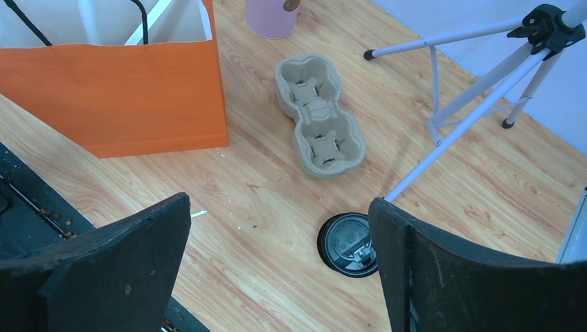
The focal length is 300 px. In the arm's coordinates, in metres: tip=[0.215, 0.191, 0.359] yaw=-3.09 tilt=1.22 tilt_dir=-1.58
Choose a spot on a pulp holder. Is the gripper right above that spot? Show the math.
Pulp holder: at (329, 143)
Going straight down, the gripper lands at: (255, 247)
Offset right in the image ≈ 0.118 m
Offset up in the image ≈ 0.172 m
Image right, in the arm's axes = (cos(yaw), sin(yaw)) = (cos(-3.09), sin(-3.09)) = (-0.999, -0.052)
Image up, in the arm's axes = (-sin(yaw), cos(yaw)) = (0.052, -0.999)
Move = offset right × image right + offset up × image up = 0.118 × (-0.999, -0.052) + 0.172 × (0.052, -0.999) = (-0.109, -0.178) m
Goal = tip + move = (0.215, 0.191) + (-0.109, -0.178) = (0.106, 0.013) m
Distance to move = √((-0.109)² + (-0.178)²) = 0.209 m
Lined up (within 0.02 m)? 0.209 ≥ 0.02, so no
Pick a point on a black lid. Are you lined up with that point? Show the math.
Black lid: at (345, 245)
Going straight down, the gripper lands at: (255, 247)
Offset right in the image ≈ 0.130 m
Offset up in the image ≈ 0.000 m
Image right, in the arm's axes = (cos(yaw), sin(yaw)) = (cos(-3.09), sin(-3.09)) = (-0.999, -0.052)
Image up, in the arm's axes = (-sin(yaw), cos(yaw)) = (0.052, -0.999)
Move = offset right × image right + offset up × image up = 0.130 × (-0.999, -0.052) + 0.000 × (0.052, -0.999) = (-0.130, -0.007) m
Goal = tip + move = (0.215, 0.191) + (-0.130, -0.007) = (0.085, 0.184) m
Distance to move = √((-0.130)² + (-0.007)²) = 0.130 m
Lined up (within 0.02 m)? 0.130 ≥ 0.02, so no
